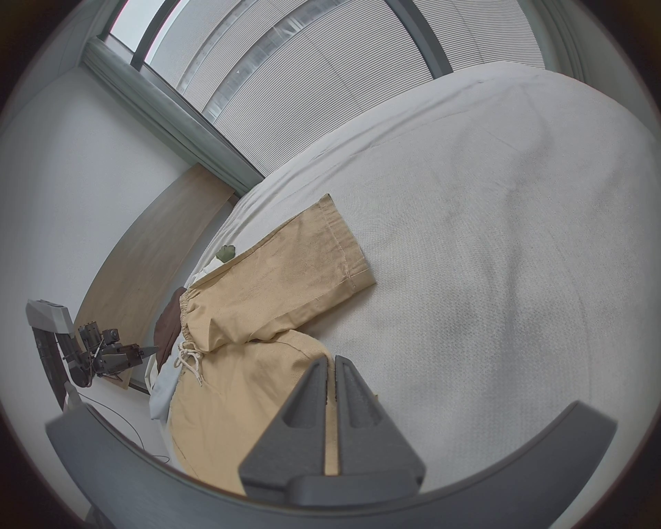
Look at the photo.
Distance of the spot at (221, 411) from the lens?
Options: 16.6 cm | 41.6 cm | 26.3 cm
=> 16.6 cm
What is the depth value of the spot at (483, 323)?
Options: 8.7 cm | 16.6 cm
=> 8.7 cm
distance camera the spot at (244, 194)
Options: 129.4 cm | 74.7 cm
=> 129.4 cm
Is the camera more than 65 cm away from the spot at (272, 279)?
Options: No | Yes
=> No
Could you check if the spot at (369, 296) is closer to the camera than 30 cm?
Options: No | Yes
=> Yes
